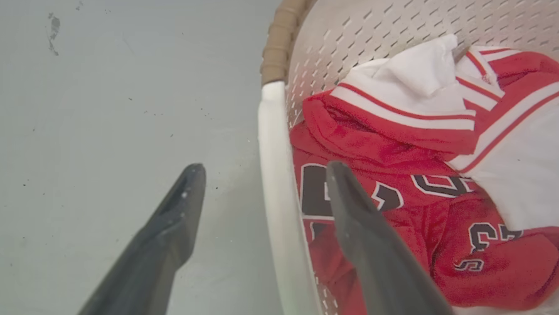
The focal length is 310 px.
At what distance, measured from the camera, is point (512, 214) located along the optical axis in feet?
0.742

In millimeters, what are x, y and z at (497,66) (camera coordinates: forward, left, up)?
(246, -177, 74)

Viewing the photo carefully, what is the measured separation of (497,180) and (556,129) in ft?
0.193

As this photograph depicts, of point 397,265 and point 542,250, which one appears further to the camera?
point 542,250

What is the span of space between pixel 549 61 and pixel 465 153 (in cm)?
10.5

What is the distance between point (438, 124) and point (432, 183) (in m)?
0.048

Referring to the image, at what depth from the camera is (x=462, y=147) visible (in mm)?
240

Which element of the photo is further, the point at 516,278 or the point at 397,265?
the point at 516,278

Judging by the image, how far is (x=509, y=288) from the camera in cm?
22.4

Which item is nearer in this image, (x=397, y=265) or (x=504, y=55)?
(x=397, y=265)

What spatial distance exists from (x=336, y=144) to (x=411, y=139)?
0.058 m

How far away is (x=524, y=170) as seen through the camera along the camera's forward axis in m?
0.231

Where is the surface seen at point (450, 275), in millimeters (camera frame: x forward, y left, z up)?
(238, -131, -91)

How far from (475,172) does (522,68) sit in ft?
0.312

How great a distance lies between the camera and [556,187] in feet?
0.745

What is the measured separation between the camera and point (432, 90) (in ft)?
0.799

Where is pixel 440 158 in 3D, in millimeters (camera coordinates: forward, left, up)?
(248, -129, -1)

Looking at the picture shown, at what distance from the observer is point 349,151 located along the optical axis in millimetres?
253

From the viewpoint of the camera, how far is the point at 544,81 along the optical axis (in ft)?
0.786

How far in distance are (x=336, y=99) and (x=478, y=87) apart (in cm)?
11.2

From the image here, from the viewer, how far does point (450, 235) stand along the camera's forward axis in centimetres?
24.6
